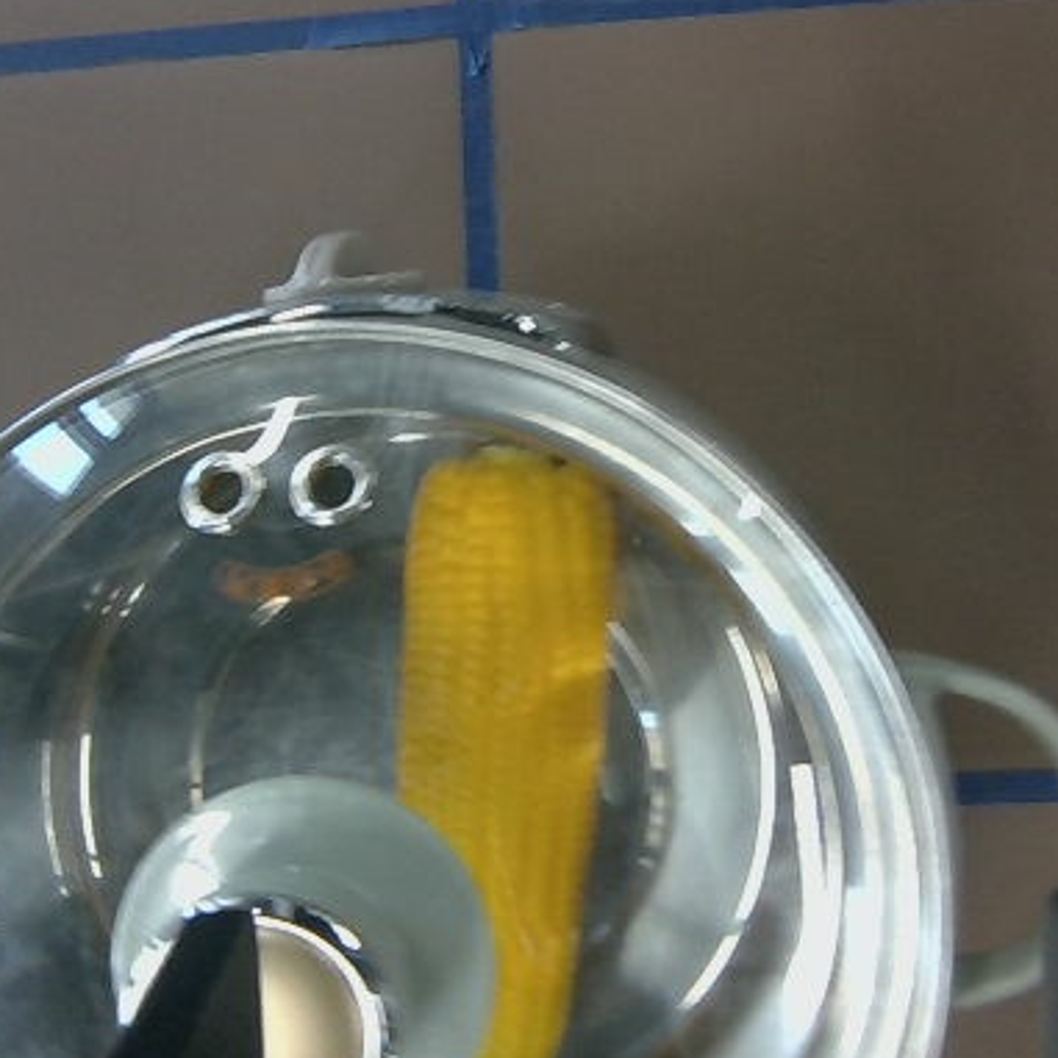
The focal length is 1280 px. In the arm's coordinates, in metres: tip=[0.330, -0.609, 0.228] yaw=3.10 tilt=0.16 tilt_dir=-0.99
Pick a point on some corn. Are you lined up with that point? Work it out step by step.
Corn: at (512, 526)
Going straight down, the gripper lands at: (656, 700)
Error right in the image ≈ -0.031 m
Error up in the image ≈ 0.046 m
Image right, in the arm's axes = (cos(yaw), sin(yaw)) = (cos(3.10), sin(3.10)) = (-0.999, 0.042)
Image up, in the arm's axes = (-sin(yaw), cos(yaw)) = (-0.042, -0.999)
Move = error right × image right + error up × image up = -0.031 × (-0.999, 0.042) + 0.046 × (-0.042, -0.999) = (0.029, -0.047) m
New position = tip + move = (0.330, -0.609) + (0.029, -0.047) = (0.359, -0.656) m
Length of the move = √(0.029² + (-0.047)²) = 0.055 m
Lined up (within 0.02 m)? 0.055 ≥ 0.02, so no
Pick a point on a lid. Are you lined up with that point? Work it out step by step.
Lid: at (367, 623)
Going straight down, the gripper lands at: (656, 700)
Error right in the image ≈ -0.080 m
Error up in the image ≈ 0.018 m
Image right, in the arm's axes = (cos(yaw), sin(yaw)) = (cos(3.10), sin(3.10)) = (-0.999, 0.042)
Image up, in the arm's axes = (-sin(yaw), cos(yaw)) = (-0.042, -0.999)
Move = error right × image right + error up × image up = -0.080 × (-0.999, 0.042) + 0.018 × (-0.042, -0.999) = (0.079, -0.021) m
New position = tip + move = (0.330, -0.609) + (0.079, -0.021) = (0.409, -0.630) m
Length of the move = √(0.079² + (-0.021)²) = 0.082 m
Lined up (within 0.02 m)? 0.082 ≥ 0.02, so no
